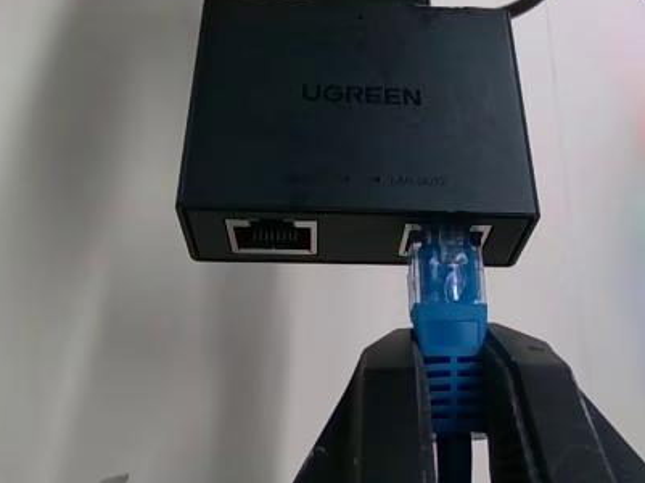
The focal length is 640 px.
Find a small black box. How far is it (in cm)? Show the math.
Position in the image: (348, 127)
Opposite edges: (187, 126), (524, 133)
Size in pixels = √((524 - 187)² + (133 - 126)²) = 337 px
Actual size ≈ 6.0 cm
Distance from the camera = focal length · actual size / size in pixels = 640 · 6.0 / 337 = 11.4 cm
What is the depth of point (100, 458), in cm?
17.0
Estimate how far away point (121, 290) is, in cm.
19.2
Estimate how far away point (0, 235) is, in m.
0.175
